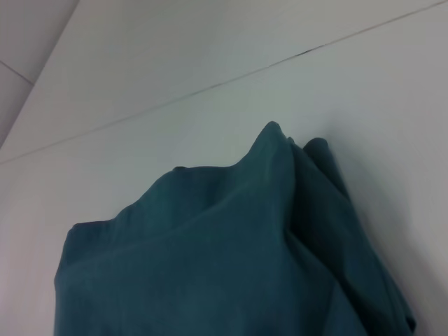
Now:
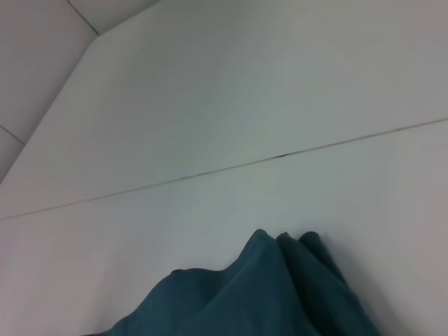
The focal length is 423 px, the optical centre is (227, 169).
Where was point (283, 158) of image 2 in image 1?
[304, 55]
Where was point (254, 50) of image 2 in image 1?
out of view
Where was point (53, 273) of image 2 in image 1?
[69, 201]
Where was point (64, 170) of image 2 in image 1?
[74, 103]
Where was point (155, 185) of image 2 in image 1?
[166, 104]
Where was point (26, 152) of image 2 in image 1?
[35, 92]
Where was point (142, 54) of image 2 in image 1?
out of view
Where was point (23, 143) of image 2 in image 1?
[32, 83]
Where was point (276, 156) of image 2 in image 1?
[296, 55]
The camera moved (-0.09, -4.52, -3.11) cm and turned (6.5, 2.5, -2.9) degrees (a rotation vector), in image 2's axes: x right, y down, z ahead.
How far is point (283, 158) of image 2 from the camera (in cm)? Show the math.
Match in image 1: (304, 55)
Lens distortion: small
Without the rotation = (304, 55) rotated by (-6.5, -2.5, 2.9) degrees = (288, 109)
Parallax in y = 109 - 158 = -49 px
Pixels from centre = 109 - 169 = -60 px
Depth = (focal length * move down - pixels from centre * move ahead) / parallax = (423 * (-4.52) - (-60) * (-3.11)) / (-49) = (-1911.96 - 186.6) / (-49) = -2098.56 / (-49) = 42.8 cm
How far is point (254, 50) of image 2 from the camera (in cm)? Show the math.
Match in image 1: out of view, so can't triangulate
Depth by eye: about 61.2 cm
